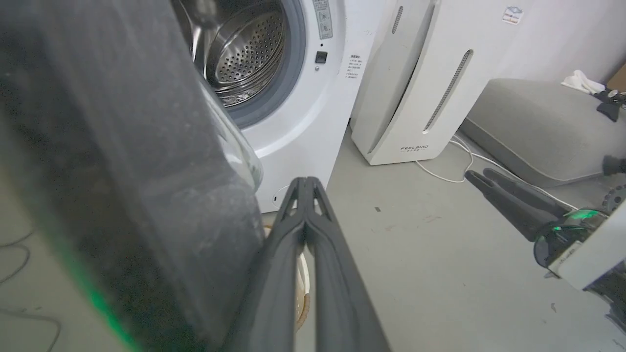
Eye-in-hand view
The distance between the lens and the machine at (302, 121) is 55cm.
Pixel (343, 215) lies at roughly 80cm from the camera.
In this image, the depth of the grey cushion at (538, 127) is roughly 99cm.
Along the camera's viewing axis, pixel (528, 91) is 112cm out.
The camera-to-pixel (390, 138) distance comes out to 91cm.
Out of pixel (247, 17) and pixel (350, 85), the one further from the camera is pixel (247, 17).
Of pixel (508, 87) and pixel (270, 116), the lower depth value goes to pixel (270, 116).
